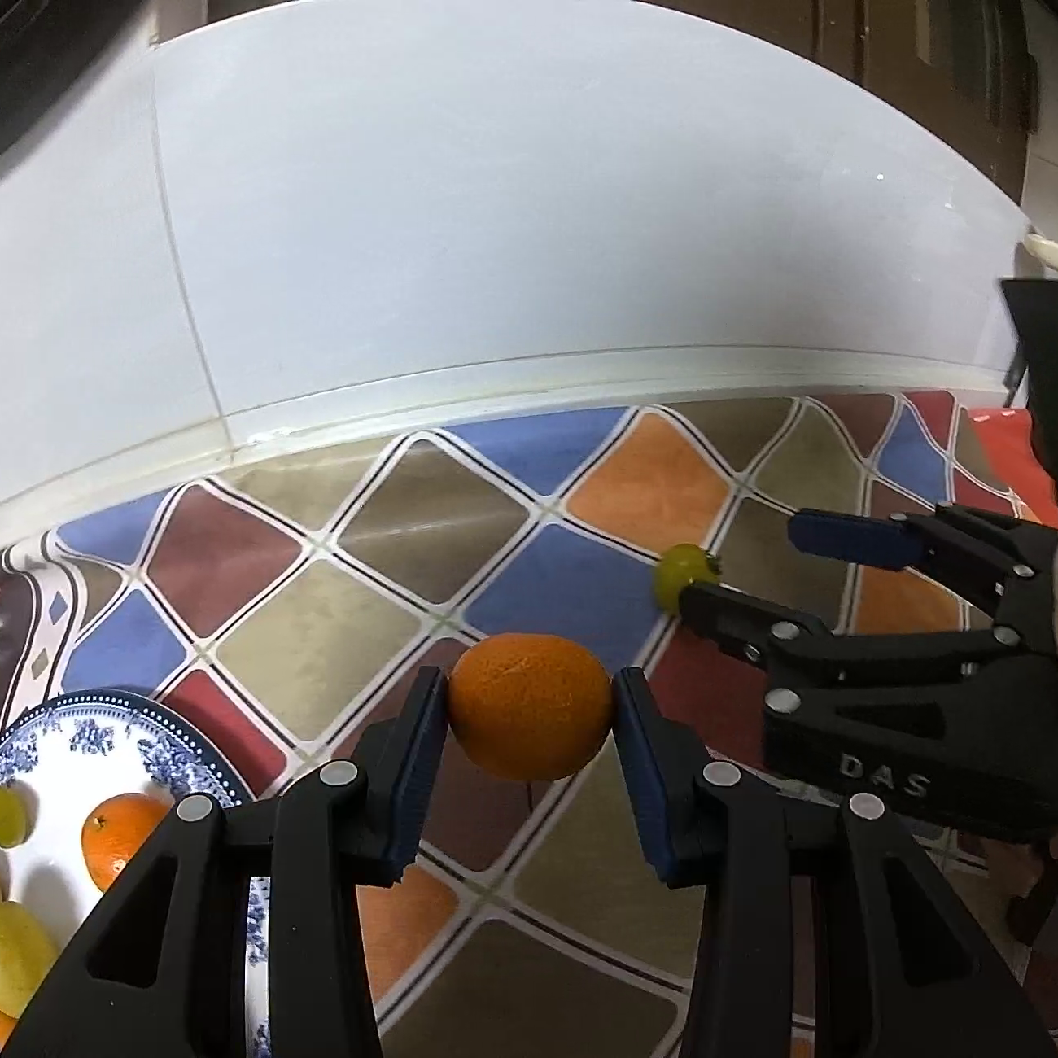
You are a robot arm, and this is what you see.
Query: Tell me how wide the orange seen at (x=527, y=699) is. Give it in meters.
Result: Approx. 0.036 m
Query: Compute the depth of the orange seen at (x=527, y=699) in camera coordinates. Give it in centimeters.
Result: Approx. 10.1 cm
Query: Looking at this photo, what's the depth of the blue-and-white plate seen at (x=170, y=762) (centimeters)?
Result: Approx. 13.0 cm
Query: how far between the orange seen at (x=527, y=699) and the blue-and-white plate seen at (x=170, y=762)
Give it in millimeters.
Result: Approx. 134 mm
